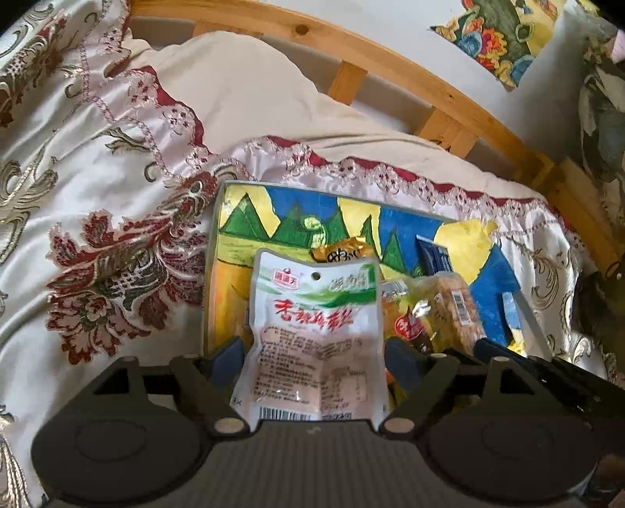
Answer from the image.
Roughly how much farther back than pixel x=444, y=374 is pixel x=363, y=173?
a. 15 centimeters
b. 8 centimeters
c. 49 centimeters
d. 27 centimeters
d
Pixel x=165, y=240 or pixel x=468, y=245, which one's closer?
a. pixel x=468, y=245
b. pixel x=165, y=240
b
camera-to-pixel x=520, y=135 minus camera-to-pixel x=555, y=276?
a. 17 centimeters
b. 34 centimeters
a
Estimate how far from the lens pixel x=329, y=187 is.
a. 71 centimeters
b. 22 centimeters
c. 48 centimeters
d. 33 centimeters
d
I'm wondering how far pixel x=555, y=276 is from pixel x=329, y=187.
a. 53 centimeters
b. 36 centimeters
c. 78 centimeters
b
